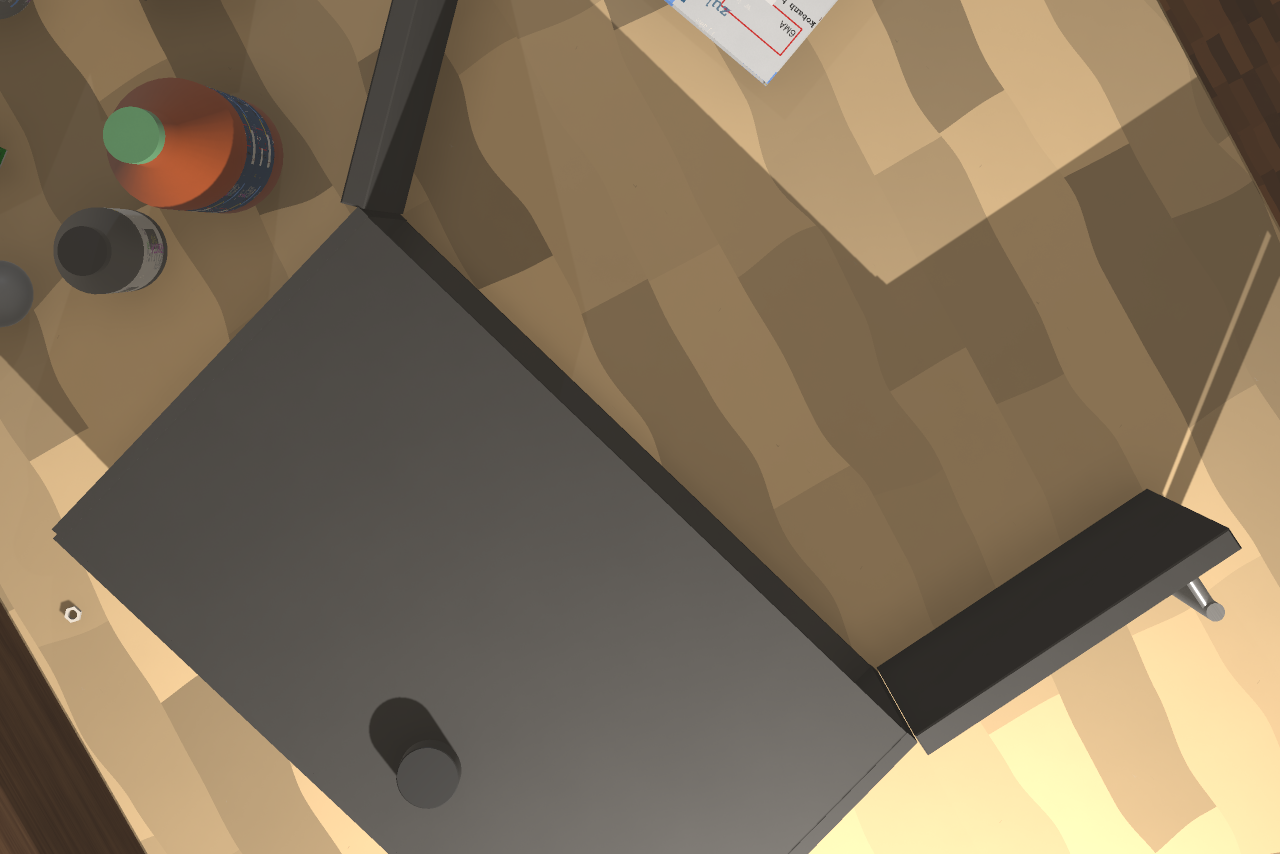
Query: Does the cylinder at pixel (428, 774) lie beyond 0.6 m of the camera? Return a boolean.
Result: True
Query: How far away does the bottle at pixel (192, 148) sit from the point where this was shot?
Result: That's 1.40 m.
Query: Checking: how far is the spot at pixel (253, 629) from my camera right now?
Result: 1.41 m from the camera.
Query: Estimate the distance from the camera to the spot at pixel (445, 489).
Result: 1.41 m from the camera.
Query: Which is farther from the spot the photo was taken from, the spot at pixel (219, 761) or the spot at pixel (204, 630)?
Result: That would be the spot at pixel (219, 761).
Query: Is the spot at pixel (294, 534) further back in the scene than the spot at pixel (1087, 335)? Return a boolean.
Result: False
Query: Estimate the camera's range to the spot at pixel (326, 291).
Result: I'd say 1.40 m.
